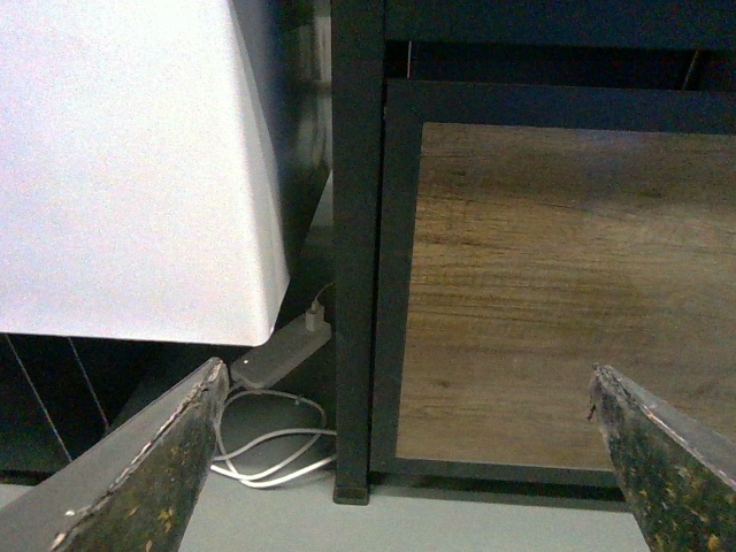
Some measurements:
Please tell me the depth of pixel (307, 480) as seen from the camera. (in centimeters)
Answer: Around 66.0 cm.
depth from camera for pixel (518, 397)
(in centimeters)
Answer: Around 47.8 cm.
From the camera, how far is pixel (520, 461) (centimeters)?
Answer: Around 54.7 cm.
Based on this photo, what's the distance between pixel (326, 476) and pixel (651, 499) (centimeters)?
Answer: Around 64.6 cm.
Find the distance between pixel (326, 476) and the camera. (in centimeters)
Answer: Around 66.7 cm.
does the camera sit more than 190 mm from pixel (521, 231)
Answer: Yes.
